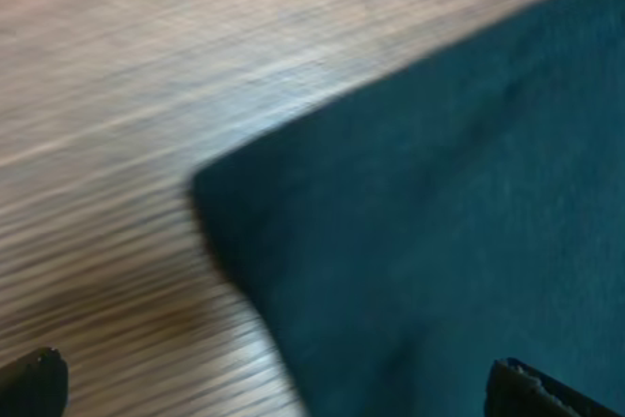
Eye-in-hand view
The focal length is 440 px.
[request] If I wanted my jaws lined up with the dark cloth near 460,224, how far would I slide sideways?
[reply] Something like 6.2 cm to the right.
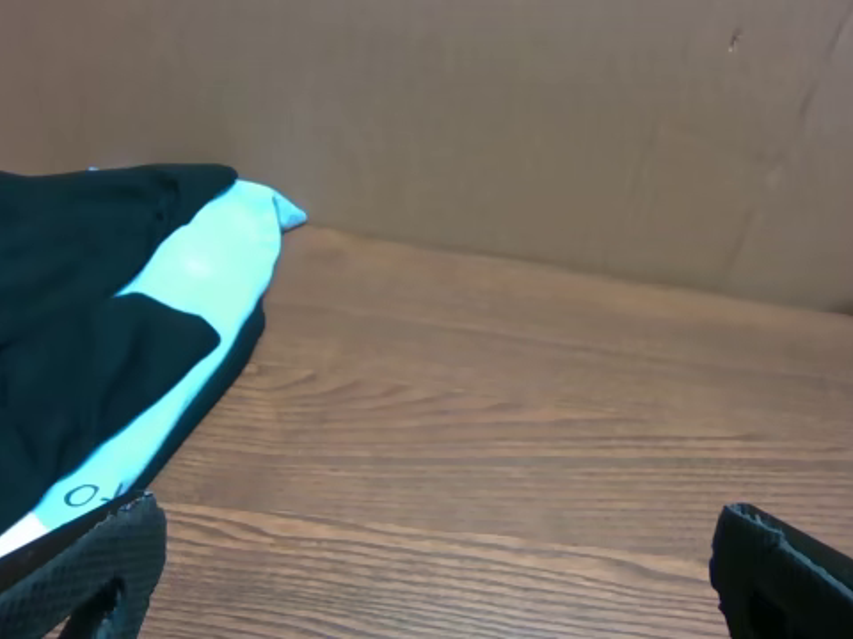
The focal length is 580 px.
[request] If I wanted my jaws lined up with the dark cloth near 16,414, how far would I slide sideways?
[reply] Something like 19.8 cm to the left.
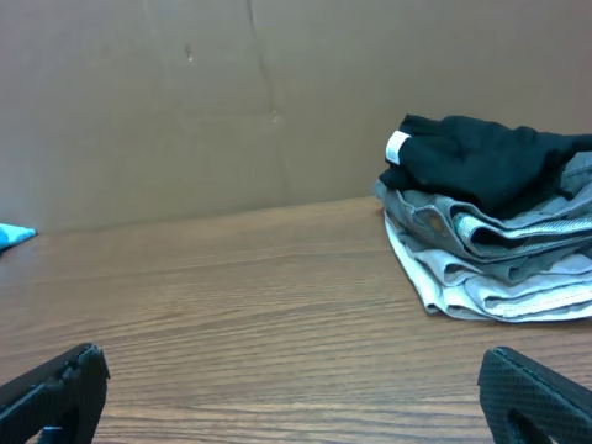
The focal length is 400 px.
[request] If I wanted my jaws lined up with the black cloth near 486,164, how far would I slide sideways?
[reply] Something like 18.0 cm to the right.
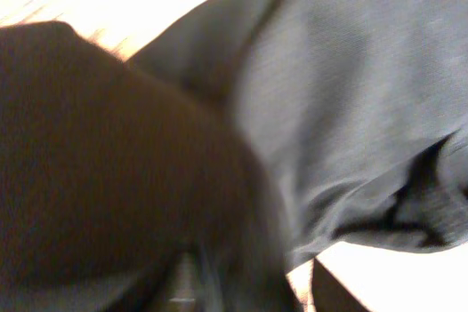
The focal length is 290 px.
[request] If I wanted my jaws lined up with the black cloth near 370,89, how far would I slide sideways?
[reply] Something like 6.0 cm to the right.
